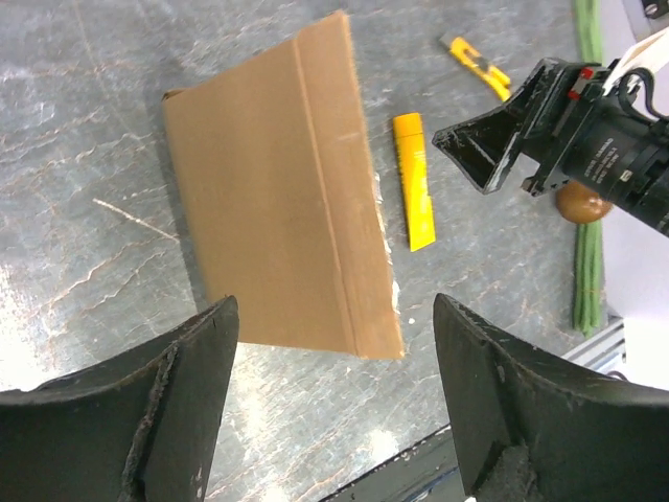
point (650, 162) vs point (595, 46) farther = point (595, 46)
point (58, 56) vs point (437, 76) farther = point (437, 76)
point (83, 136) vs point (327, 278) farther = point (83, 136)
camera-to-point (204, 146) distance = 29.4 centimeters
